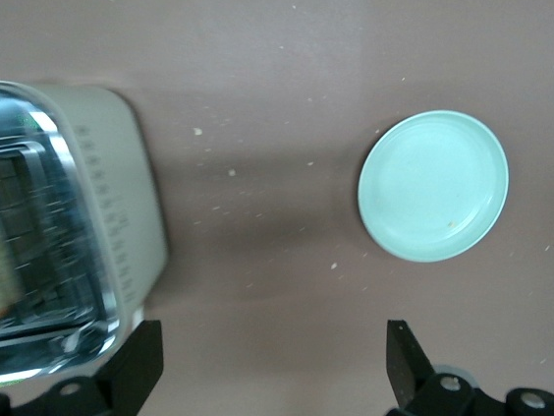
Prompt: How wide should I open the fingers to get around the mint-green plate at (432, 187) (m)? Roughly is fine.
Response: 0.20 m.

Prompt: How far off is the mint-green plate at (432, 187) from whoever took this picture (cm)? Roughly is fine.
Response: 50 cm.

